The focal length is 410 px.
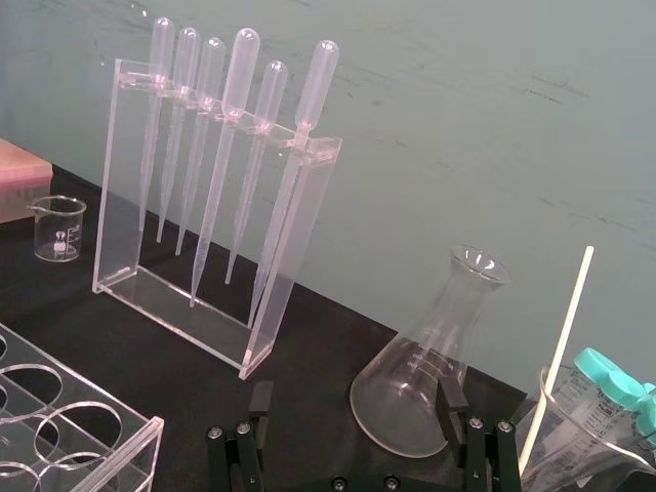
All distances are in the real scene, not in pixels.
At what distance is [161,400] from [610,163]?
0.606 meters

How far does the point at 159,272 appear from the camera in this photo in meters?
0.395

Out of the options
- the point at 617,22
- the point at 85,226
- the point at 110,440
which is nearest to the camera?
the point at 110,440

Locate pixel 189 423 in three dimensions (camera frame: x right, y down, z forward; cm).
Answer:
(-9.3, 11.2, 26.2)

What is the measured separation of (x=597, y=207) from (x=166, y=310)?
572 millimetres

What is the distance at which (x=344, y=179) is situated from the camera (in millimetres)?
683

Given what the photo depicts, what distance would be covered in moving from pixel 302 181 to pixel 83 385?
156 millimetres

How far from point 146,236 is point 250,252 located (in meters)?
0.330

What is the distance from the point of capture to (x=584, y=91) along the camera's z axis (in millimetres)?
529

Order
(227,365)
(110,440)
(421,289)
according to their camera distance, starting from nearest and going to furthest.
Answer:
(110,440)
(227,365)
(421,289)

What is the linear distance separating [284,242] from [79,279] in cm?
20.8

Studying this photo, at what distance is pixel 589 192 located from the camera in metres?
0.562

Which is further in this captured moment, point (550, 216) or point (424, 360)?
point (550, 216)

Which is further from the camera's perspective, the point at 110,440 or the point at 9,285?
the point at 9,285

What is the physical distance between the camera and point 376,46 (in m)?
0.601

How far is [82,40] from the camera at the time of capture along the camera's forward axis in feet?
2.543

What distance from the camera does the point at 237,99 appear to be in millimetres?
251

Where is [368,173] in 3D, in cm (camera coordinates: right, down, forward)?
(6.0, -13.0, 66.5)

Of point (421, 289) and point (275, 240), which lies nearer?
point (275, 240)

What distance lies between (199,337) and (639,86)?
0.600 m

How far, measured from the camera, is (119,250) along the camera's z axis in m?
0.343

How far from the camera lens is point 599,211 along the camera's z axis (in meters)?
0.566

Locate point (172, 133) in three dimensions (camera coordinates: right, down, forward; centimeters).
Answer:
(-11.5, -8.6, 29.0)
